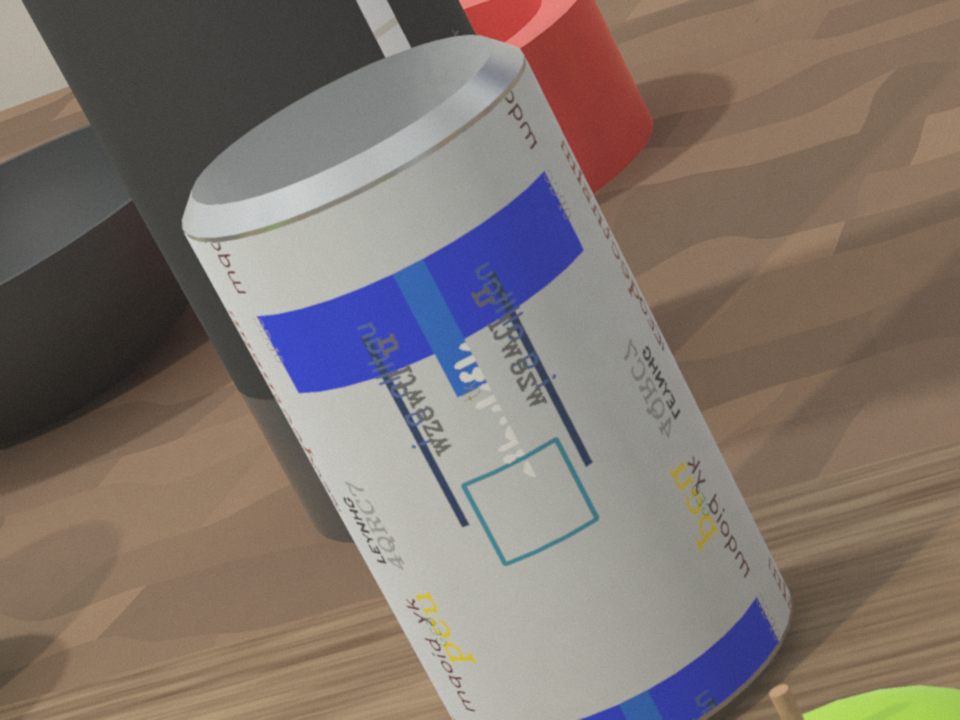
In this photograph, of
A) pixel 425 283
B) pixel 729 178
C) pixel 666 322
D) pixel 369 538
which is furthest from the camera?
pixel 729 178

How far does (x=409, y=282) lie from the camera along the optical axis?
0.455 metres

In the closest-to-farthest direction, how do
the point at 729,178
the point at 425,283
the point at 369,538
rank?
1. the point at 425,283
2. the point at 369,538
3. the point at 729,178

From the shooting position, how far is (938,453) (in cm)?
54.7

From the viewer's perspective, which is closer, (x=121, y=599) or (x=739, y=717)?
(x=739, y=717)

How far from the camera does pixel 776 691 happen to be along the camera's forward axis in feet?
1.093

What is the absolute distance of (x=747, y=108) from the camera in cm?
80.4

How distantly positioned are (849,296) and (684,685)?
0.180 m

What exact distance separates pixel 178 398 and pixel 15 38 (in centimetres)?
55.7

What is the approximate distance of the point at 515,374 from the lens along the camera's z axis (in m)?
0.463

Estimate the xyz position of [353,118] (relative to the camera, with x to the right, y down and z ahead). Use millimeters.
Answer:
(-22, -41, 474)

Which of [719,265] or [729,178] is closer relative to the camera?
[719,265]

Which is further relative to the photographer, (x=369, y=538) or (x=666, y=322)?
(x=666, y=322)

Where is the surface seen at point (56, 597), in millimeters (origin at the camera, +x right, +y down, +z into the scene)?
(-108, 60, 708)

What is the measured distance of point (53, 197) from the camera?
93.6 cm

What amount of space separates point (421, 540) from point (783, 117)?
335 mm

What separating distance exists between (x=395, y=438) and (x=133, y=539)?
26.6 centimetres

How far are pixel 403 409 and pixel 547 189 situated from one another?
4.4 centimetres

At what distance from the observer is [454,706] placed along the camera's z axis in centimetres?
50.1

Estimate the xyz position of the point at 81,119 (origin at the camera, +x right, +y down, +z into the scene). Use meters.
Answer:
(-0.178, -0.107, 1.241)

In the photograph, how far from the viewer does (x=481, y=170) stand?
45.6 cm

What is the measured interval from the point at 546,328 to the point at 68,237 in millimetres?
494

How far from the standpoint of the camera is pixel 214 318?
2.078 feet
